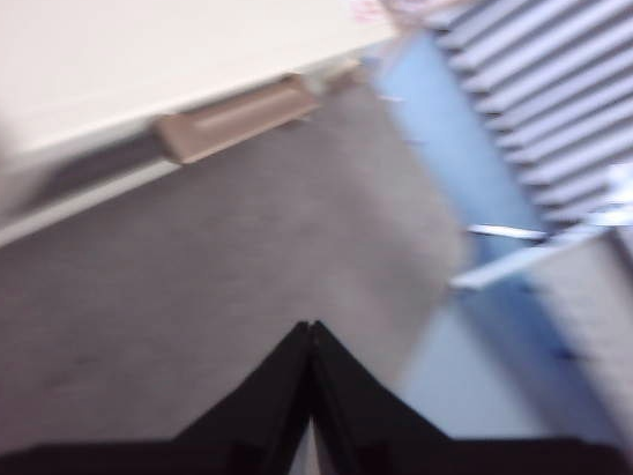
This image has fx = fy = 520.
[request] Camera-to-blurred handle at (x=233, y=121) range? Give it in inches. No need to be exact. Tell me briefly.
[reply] I'd say 12 inches.
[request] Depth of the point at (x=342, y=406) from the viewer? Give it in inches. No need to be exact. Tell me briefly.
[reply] Roughly 3 inches from the viewpoint.
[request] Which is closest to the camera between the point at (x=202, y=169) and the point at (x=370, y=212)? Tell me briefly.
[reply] The point at (x=202, y=169) is the nearer one.
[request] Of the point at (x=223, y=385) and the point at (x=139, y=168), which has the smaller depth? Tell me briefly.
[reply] The point at (x=139, y=168) is closer to the camera.
